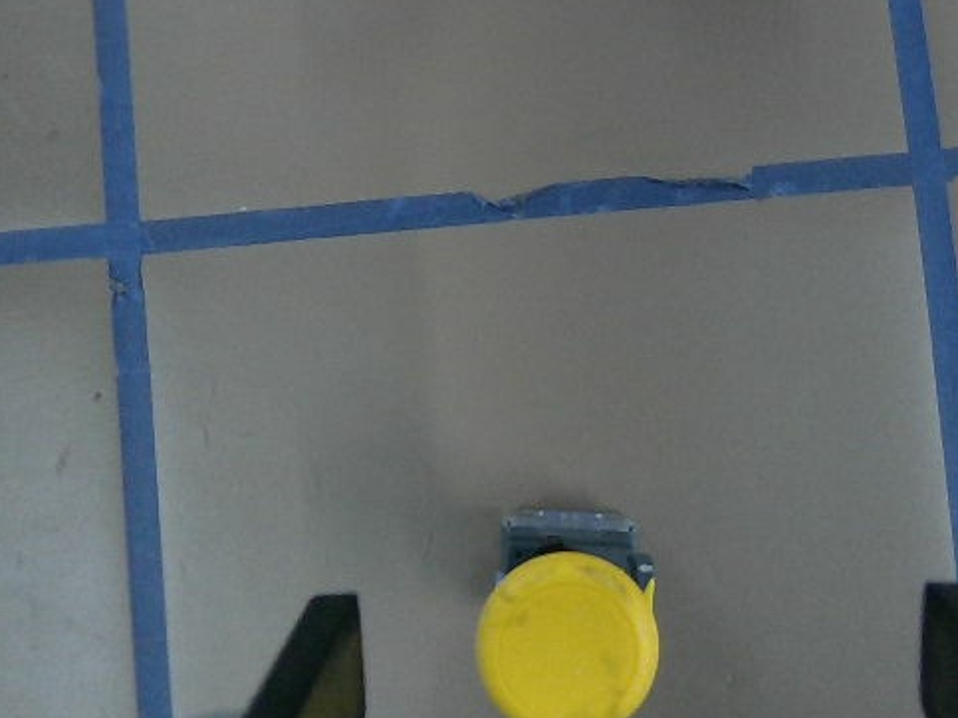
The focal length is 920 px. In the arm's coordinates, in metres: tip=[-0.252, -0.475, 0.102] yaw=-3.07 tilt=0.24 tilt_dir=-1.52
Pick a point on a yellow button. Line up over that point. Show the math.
Yellow button: at (570, 639)
Going straight down, the gripper lands at: (623, 571)
Error right in the image: about -0.011 m
Error up in the image: about -0.013 m
Image right, in the arm's axes = (cos(yaw), sin(yaw)) = (cos(-3.07), sin(-3.07)) = (-0.997, -0.072)
Image up, in the arm's axes = (-sin(yaw), cos(yaw)) = (0.072, -0.997)
Move = error right * image right + error up * image up = -0.011 * (-0.997, -0.072) + (-0.013) * (0.072, -0.997) = (0.010, 0.014) m
Target = tip + move = (-0.252, -0.475) + (0.010, 0.014) = (-0.242, -0.461) m
Length of the move = sqrt(0.010^2 + 0.014^2) = 0.017 m
Lined up before the move (within 0.02 m)? 0.017 < 0.02, so yes
